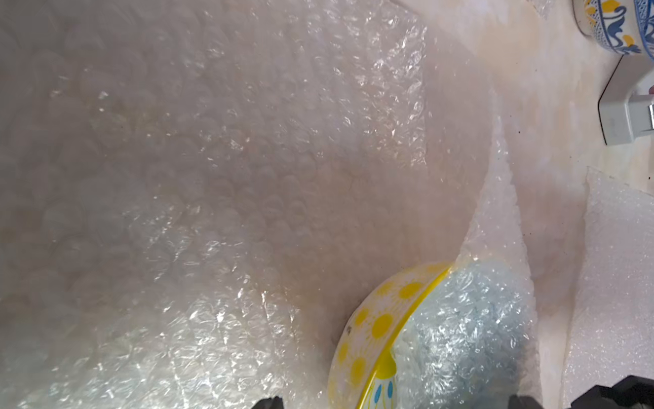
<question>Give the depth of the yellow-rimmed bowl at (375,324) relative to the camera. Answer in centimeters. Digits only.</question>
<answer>12.6</answer>
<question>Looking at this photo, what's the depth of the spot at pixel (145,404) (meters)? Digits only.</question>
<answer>0.129</answer>
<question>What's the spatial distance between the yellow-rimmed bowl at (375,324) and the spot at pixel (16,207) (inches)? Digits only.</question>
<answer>4.5</answer>
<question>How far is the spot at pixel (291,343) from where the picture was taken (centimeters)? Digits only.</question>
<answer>15.4</answer>
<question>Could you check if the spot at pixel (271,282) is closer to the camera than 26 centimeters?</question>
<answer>Yes</answer>
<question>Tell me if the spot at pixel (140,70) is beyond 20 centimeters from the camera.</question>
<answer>No</answer>
